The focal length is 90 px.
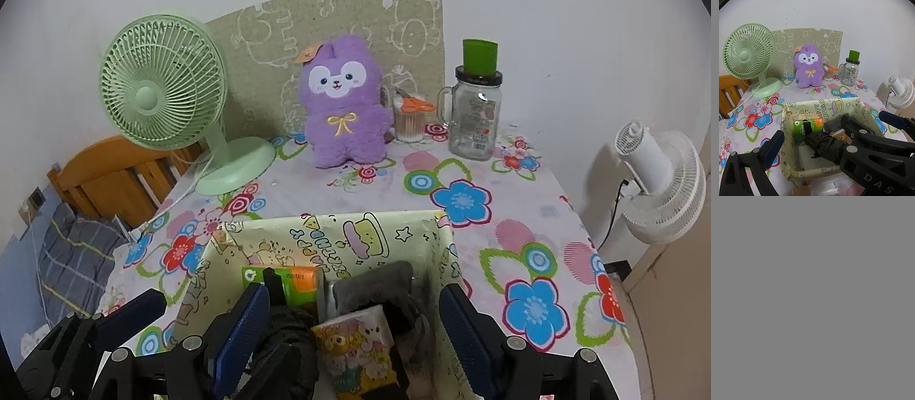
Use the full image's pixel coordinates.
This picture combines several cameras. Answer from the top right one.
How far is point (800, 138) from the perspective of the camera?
20.5 cm

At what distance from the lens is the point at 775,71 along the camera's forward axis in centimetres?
49.0

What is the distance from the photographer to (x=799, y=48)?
1.334 feet

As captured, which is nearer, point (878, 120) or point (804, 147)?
point (804, 147)

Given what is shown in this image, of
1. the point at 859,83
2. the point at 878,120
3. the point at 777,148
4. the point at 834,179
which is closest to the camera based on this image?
the point at 777,148

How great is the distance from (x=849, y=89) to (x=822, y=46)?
27.2cm

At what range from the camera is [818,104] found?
21.6cm

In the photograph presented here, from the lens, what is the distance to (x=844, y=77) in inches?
17.60

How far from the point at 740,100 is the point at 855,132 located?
19.52 inches

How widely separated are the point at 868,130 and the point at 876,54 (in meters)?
0.67

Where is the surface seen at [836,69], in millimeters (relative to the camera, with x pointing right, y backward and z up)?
(92, -431, 138)

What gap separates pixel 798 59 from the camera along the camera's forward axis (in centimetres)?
40.1

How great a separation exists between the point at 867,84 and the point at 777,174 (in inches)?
30.43

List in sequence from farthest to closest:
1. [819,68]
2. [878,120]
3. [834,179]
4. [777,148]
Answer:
[819,68] → [878,120] → [834,179] → [777,148]

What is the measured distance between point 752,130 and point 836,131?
0.867ft

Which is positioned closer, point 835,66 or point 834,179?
point 834,179

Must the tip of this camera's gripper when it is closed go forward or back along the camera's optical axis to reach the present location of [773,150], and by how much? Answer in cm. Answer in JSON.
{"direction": "back", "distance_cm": 5.1}

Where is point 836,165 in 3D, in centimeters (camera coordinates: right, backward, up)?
(2.7, -10.4, -9.5)

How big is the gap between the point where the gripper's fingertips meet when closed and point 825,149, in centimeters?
3.7

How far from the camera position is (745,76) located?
268 millimetres

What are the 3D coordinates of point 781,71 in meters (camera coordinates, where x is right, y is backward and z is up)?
(-0.204, -0.501, 0.156)

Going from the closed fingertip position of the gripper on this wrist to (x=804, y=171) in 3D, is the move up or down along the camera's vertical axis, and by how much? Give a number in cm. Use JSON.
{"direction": "down", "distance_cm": 5.4}

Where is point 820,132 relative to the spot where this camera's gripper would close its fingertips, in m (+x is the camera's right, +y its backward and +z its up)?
(0.004, -0.054, -0.026)

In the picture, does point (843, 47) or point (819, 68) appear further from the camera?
point (843, 47)

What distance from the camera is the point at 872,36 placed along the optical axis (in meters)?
0.42

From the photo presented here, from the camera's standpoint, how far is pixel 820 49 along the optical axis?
462 millimetres

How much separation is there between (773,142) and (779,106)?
0.27 meters
